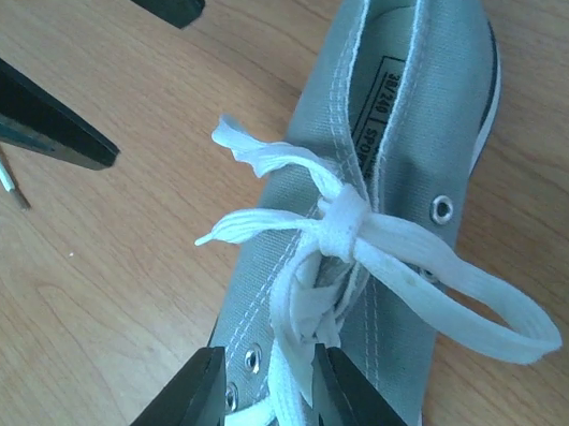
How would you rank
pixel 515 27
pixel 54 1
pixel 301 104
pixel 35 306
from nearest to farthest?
pixel 301 104, pixel 515 27, pixel 35 306, pixel 54 1

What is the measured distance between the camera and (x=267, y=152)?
0.126 meters

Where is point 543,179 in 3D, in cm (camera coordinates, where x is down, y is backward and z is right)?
(-1.2, -15.7, 9.4)

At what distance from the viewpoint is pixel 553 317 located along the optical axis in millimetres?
148

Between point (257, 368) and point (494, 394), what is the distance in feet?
0.285

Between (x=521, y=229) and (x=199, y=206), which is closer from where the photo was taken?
(x=521, y=229)

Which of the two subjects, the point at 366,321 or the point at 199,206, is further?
the point at 199,206

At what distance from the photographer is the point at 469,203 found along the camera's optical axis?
16.3 centimetres

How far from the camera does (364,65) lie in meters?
0.133

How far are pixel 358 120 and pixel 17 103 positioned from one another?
0.092 m

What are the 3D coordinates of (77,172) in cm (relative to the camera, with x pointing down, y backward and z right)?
(-2.3, -23.5, -11.9)

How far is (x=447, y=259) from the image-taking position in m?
0.113

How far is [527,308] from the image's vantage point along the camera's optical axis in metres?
0.111

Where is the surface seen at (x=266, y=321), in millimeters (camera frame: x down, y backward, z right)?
(34, -131, -6)

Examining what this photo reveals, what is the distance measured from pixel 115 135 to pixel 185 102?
1.83 inches

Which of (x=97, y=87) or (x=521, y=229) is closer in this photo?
(x=521, y=229)

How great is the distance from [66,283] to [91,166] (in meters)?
0.138

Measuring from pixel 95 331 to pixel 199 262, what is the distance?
0.070 meters

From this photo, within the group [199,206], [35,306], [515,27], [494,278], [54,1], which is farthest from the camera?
[54,1]

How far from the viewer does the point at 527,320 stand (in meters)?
0.110

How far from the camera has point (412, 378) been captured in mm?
124

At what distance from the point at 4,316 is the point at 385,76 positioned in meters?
0.243

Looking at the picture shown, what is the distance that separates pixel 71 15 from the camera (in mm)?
260
